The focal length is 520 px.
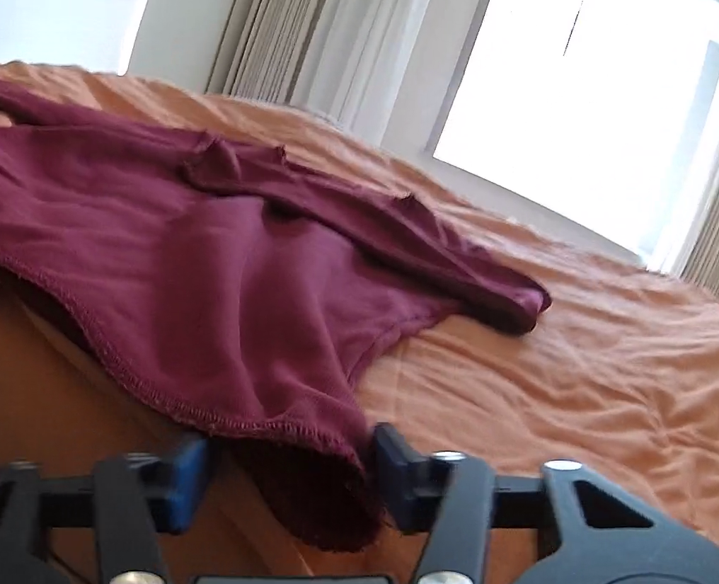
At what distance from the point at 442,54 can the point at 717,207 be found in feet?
5.713

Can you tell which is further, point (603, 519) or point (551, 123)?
point (551, 123)

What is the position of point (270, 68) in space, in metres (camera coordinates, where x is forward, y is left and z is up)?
(2.822, 0.488, 1.305)

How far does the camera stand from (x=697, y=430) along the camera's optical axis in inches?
13.27

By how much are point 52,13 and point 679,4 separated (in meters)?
3.500

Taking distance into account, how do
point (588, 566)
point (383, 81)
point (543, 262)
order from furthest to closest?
point (383, 81) > point (543, 262) > point (588, 566)

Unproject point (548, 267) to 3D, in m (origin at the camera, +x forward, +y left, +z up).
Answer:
(0.619, -0.235, 0.031)

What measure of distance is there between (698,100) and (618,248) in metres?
1.209

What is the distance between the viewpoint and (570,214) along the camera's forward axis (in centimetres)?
283.8

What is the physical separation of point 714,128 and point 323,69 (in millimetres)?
2247

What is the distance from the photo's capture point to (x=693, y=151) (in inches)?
108.41

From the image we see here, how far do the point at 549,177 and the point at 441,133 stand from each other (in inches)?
27.99

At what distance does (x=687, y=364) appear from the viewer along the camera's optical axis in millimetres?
468

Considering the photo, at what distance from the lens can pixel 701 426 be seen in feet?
1.147

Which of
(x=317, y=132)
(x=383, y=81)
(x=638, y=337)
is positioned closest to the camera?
(x=638, y=337)

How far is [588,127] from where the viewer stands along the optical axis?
283.4cm

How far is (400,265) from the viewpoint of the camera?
0.363 metres

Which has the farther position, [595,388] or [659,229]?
[659,229]

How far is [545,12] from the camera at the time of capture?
8.976ft

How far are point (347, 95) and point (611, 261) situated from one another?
7.236ft

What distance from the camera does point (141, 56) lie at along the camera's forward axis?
2265mm

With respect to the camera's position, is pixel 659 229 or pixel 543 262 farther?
pixel 659 229

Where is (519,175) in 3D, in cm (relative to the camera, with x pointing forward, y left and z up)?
(295.9, -95.6, 68.7)
